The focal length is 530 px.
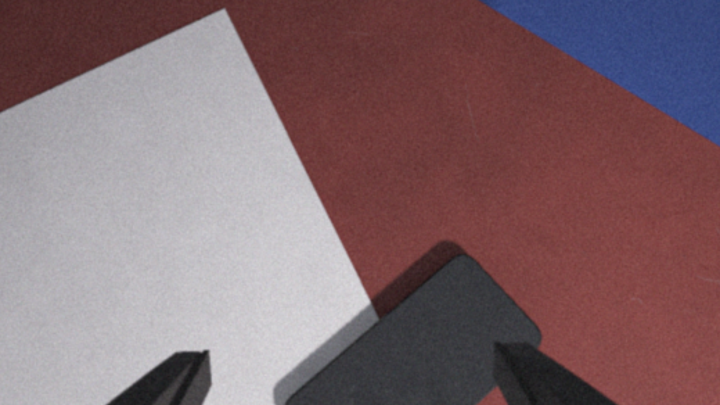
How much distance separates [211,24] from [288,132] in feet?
0.41

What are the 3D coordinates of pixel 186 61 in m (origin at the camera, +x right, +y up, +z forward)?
(-0.141, 0.114, 0.422)

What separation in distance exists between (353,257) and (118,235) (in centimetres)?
17.2

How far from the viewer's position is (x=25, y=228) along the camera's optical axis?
387 millimetres

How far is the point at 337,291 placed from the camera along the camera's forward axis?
352mm

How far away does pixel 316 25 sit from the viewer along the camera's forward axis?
423 mm

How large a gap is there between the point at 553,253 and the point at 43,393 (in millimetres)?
348

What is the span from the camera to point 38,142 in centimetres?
41.0

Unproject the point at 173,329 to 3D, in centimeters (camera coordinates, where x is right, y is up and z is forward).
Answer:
(-12.5, -8.5, 35.3)

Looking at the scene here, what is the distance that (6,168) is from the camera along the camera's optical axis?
405 millimetres

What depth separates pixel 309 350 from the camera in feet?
1.12

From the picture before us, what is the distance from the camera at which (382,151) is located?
382 mm

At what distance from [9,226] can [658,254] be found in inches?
17.90

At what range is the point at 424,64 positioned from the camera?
1.321 feet
